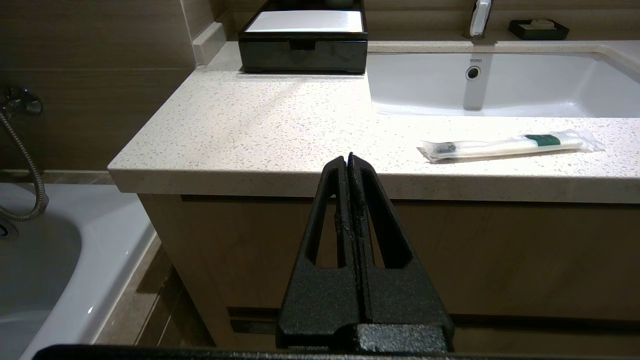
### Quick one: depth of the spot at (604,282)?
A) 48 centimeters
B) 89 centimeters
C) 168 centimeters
A

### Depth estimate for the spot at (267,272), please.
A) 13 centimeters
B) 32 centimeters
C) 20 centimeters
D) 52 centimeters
D

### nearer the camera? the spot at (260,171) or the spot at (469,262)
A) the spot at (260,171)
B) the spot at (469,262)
A

